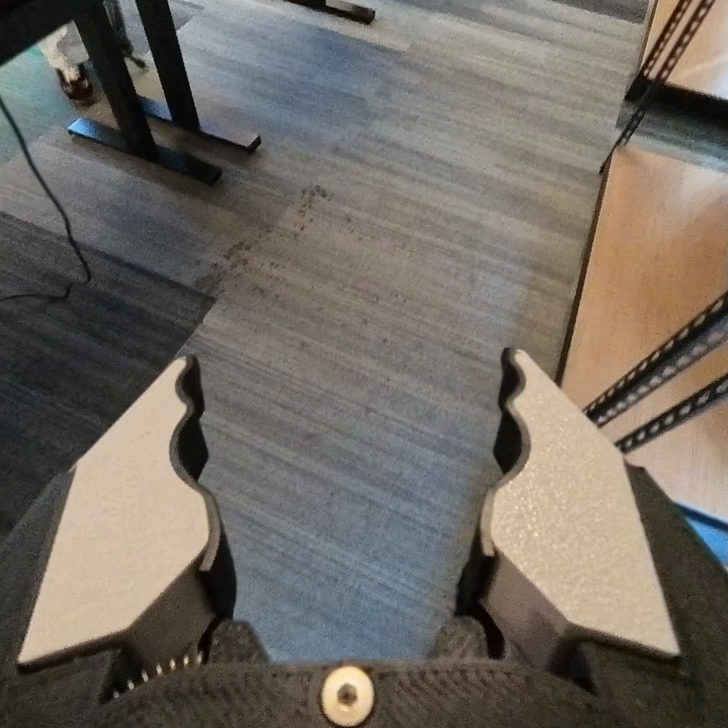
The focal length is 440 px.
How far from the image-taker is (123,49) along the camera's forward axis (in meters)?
1.793

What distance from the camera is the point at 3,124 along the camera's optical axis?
1.574 meters

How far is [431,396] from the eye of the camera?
1.150 meters

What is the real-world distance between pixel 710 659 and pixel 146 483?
9.1 cm

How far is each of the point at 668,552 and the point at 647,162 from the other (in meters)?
1.868

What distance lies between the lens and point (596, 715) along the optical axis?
0.047 metres

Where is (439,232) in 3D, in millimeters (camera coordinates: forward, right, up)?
(1456, 238, 410)

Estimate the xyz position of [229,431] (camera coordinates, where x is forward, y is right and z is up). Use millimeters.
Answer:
(1057, -327, -171)

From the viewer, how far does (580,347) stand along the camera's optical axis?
114.9 centimetres

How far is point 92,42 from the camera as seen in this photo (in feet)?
4.027

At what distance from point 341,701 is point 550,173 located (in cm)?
186.8

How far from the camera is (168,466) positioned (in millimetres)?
86

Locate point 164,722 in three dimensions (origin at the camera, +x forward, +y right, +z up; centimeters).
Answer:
(4.5, -2.2, -3.9)

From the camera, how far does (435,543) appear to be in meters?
0.961

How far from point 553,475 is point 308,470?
38.73 inches

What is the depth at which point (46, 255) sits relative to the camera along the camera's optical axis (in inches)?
50.83
